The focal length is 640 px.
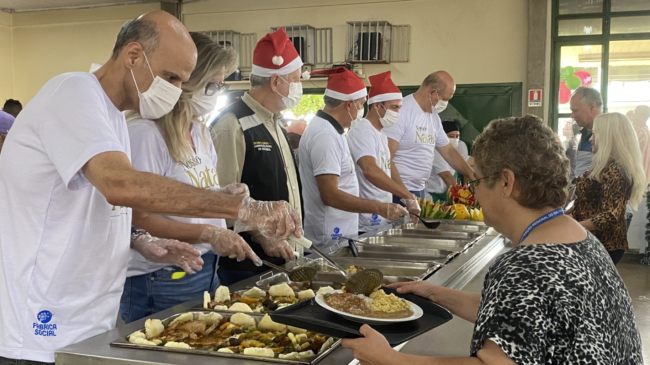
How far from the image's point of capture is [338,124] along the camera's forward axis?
11.2 ft

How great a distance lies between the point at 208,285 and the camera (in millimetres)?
2236

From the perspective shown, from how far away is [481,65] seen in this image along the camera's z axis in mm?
9124

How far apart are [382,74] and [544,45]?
15.9 feet

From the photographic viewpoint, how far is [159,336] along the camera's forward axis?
1.55 meters

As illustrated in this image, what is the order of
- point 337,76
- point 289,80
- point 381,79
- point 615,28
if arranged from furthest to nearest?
point 615,28, point 381,79, point 337,76, point 289,80

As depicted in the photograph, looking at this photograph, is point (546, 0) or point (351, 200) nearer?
point (351, 200)

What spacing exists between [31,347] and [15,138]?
1.58 feet

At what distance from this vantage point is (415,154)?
4938mm

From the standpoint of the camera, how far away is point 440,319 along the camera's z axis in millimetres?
1563

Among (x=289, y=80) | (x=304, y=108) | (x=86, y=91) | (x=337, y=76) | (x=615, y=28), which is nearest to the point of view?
(x=86, y=91)

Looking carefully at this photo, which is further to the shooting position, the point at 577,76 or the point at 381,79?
the point at 577,76

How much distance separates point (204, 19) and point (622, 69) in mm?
6457

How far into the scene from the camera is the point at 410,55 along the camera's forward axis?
9506 millimetres

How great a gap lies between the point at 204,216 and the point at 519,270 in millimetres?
734

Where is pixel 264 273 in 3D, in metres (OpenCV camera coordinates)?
(-0.22, 0.33, 2.35)

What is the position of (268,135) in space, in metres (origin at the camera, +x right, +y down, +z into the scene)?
(-0.24, -0.21, 2.81)

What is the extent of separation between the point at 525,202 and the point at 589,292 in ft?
0.80

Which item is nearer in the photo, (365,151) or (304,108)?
(365,151)

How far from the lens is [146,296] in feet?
6.76

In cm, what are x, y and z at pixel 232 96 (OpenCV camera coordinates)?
(-50, -46, 348)

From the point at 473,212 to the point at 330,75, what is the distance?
51.6 inches

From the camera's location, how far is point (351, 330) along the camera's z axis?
52.4 inches
